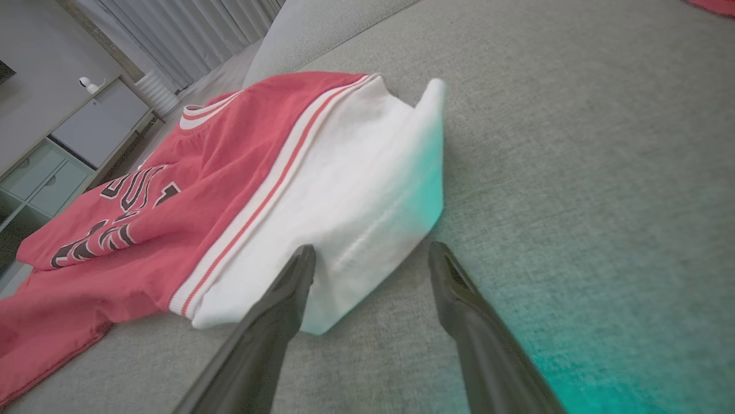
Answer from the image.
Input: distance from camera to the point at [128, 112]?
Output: approx. 90 inches
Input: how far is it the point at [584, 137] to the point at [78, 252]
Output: approx. 12 inches
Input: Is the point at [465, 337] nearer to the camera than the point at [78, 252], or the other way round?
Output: the point at [465, 337]
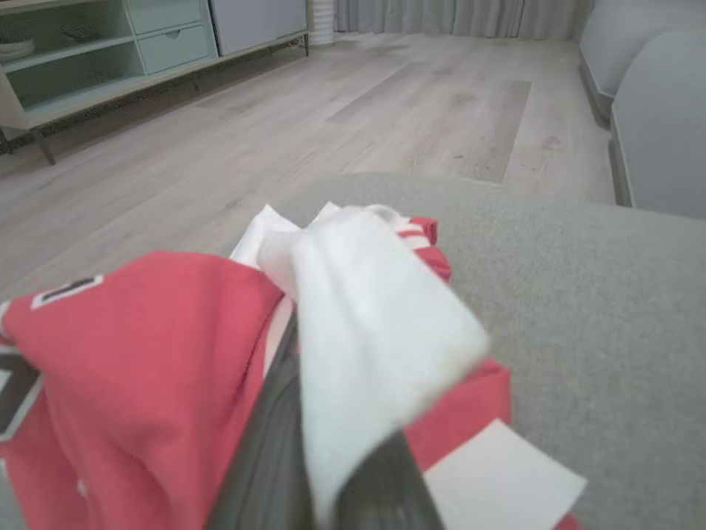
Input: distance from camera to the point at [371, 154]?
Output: approx. 49 inches
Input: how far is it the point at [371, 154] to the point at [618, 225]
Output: approx. 42 inches
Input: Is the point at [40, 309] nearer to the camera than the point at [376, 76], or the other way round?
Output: the point at [40, 309]
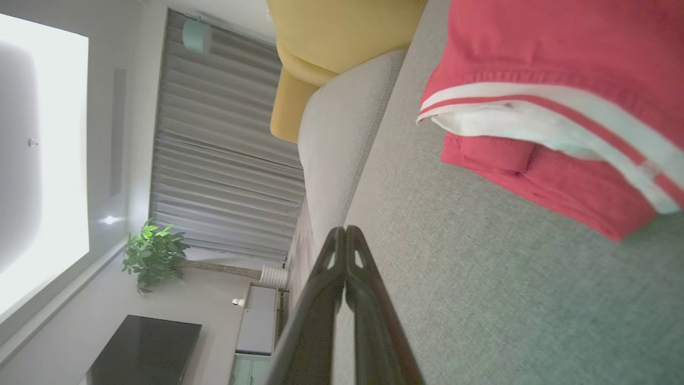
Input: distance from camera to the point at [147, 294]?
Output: approx. 115 inches
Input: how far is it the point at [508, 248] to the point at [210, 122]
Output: approx. 154 inches
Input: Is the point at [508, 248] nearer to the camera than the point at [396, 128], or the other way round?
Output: the point at [508, 248]
